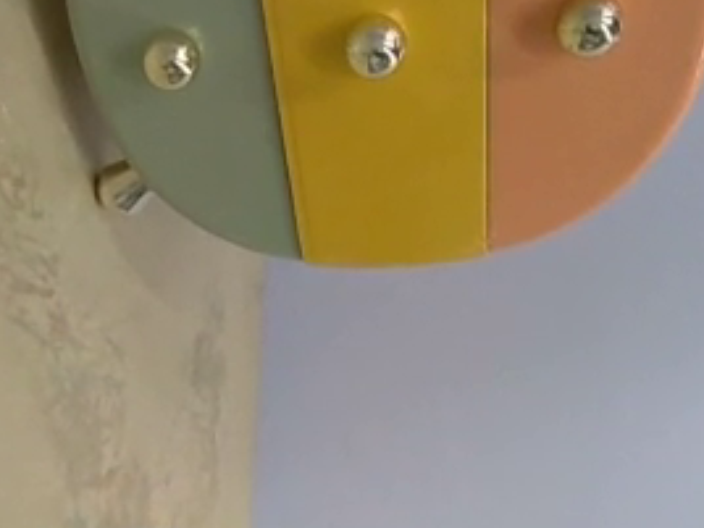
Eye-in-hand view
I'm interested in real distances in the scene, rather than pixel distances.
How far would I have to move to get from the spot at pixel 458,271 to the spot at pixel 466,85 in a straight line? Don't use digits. Forty-five centimetres
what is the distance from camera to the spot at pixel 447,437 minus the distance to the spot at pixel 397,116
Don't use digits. Thirty-eight centimetres
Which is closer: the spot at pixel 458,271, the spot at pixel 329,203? The spot at pixel 329,203
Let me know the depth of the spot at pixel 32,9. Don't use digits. Forty-one centimetres
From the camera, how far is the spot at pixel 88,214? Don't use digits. Forty-six centimetres
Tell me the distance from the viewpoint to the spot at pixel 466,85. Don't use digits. Forty centimetres
